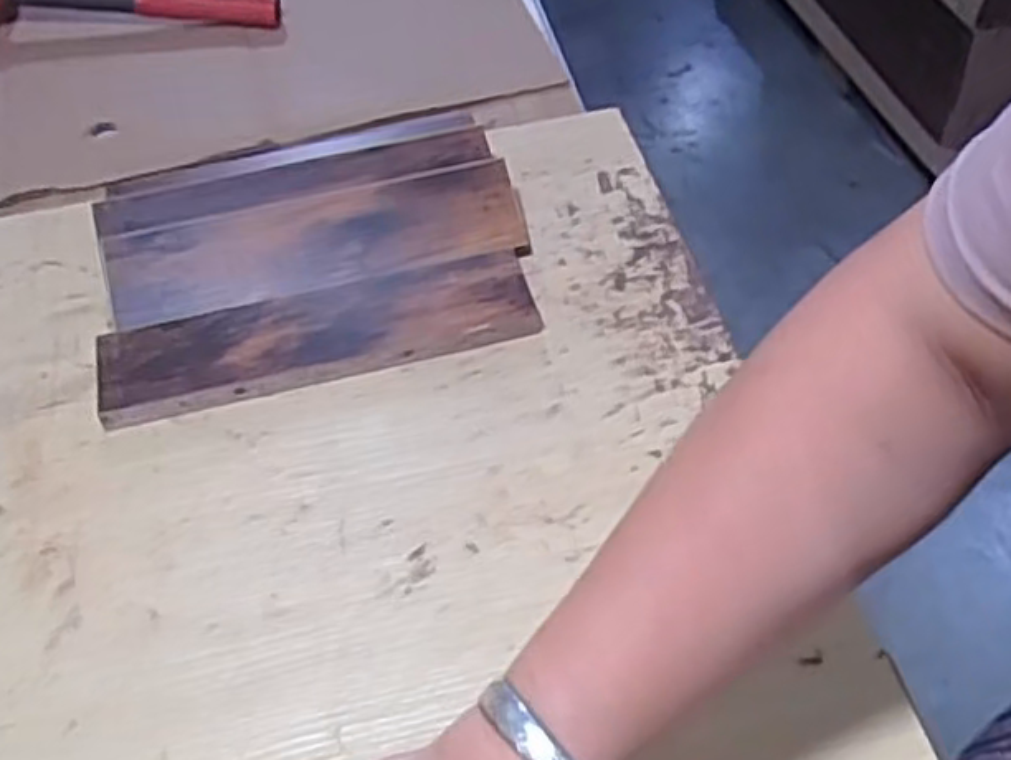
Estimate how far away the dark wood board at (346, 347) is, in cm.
60.9
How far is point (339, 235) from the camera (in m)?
0.63
